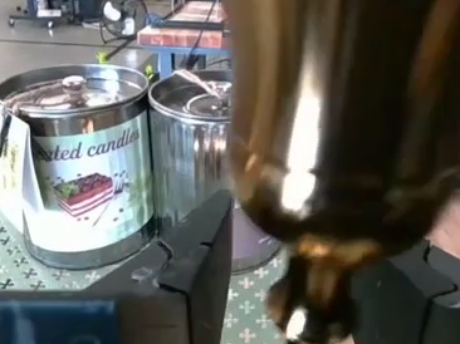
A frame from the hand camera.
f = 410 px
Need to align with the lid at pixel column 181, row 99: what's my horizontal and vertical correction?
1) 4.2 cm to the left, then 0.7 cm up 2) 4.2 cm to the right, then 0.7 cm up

1) 4.2 cm to the left, then 0.7 cm up

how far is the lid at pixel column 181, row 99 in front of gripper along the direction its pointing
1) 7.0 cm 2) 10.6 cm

2) 10.6 cm

